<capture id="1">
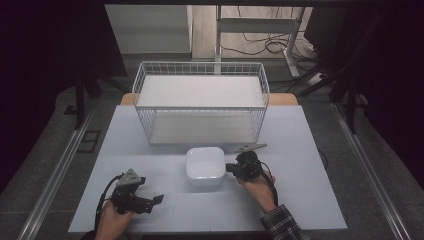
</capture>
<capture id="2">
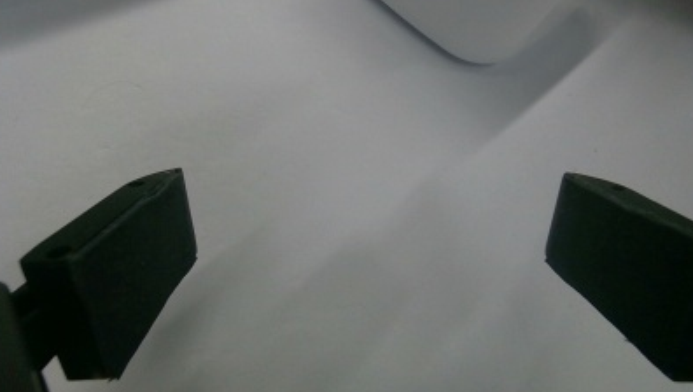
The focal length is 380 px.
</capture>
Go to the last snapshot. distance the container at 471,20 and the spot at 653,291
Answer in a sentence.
From the container at 471,20 to the spot at 653,291 it is 5.1 in.
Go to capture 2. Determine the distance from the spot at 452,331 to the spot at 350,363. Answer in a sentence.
The real-world distance between the spot at 452,331 and the spot at 350,363 is approximately 1.3 in.
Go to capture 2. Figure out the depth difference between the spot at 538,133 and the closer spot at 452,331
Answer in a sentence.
The distance from the camera to the spot at 538,133 exceeds that to the spot at 452,331 by 1.9 in.
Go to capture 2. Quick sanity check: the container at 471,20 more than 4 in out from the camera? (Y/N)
Y
